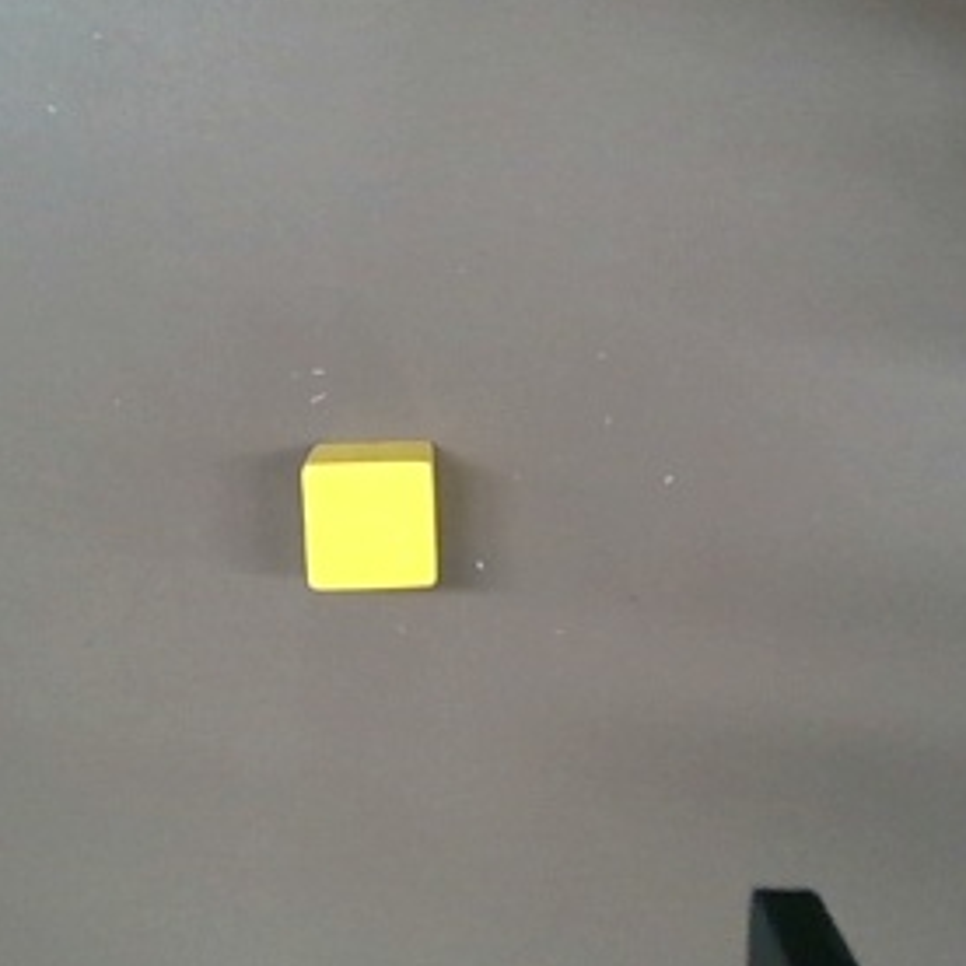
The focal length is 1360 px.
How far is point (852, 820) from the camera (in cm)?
58.3
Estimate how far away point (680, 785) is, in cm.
58.2
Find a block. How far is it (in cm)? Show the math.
Pixel: (369, 512)
Endpoints: (303, 519), (440, 514)
Span in pixels = √((440 − 303)² + (519 − 514)²) = 137 px
Physical span ≈ 5.2 cm
Distance from the camera = focal length × physical span / span in pixels = 1360 × 5.2 / 137 = 51.6 cm
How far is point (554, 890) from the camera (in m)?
0.592
